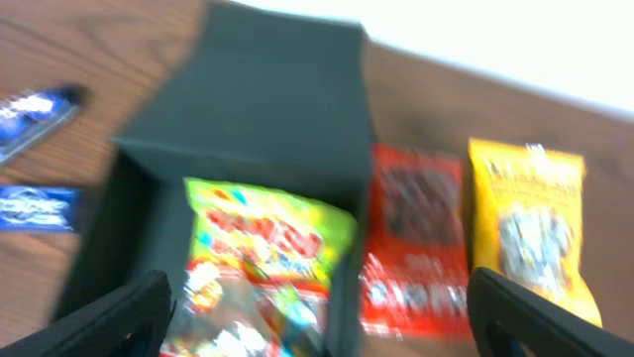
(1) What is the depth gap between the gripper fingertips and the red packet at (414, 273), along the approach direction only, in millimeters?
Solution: ~144 millimeters
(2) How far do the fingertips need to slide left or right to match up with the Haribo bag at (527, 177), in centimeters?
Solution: right 21.3 centimeters
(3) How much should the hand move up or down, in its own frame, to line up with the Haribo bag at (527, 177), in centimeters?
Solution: down 6.2 centimeters
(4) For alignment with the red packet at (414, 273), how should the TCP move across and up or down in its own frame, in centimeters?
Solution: right 8.5 centimeters, down 11.7 centimeters
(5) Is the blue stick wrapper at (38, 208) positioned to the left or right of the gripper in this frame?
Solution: left
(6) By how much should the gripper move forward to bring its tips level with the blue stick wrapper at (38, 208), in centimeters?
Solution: ~16.1 centimeters
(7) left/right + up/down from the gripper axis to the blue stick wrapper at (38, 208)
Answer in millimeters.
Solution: left 235 millimeters, down 65 millimeters
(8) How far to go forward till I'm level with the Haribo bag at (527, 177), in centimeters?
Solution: ~22.1 centimeters
